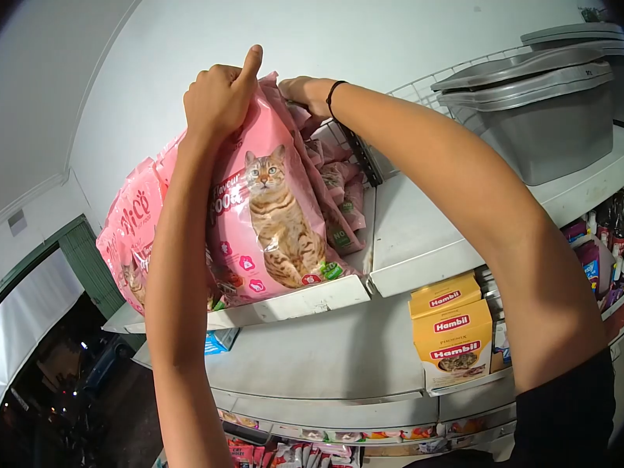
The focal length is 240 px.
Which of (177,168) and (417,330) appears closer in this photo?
(177,168)

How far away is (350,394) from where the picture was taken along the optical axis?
42.5 centimetres

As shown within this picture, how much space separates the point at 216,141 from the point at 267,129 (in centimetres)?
5.8

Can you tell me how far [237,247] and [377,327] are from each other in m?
0.438

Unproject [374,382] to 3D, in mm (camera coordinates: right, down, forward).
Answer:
(131, 313, 423)

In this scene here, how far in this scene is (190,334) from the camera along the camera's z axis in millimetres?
224

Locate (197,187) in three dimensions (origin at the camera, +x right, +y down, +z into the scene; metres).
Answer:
(-0.120, -0.049, 0.228)

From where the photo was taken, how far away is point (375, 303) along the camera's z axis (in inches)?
24.38

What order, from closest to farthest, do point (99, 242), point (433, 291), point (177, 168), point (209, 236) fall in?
point (177, 168) < point (209, 236) < point (433, 291) < point (99, 242)

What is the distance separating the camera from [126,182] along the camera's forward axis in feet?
0.986

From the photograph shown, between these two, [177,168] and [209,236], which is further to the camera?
[209,236]

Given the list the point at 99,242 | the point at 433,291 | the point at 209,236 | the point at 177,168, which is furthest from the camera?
the point at 99,242

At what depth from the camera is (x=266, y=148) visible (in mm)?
238

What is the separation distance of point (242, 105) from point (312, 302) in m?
0.241

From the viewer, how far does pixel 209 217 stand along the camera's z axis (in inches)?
10.29

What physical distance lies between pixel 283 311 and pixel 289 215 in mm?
126

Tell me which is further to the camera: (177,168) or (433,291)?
(433,291)

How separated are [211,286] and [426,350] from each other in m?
0.322

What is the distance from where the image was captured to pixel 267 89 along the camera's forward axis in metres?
0.263

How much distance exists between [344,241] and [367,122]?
0.149 m

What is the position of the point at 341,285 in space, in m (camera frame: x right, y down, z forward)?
(0.031, 0.055, 0.250)

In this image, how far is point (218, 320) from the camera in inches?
13.81

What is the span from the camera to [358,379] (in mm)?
449
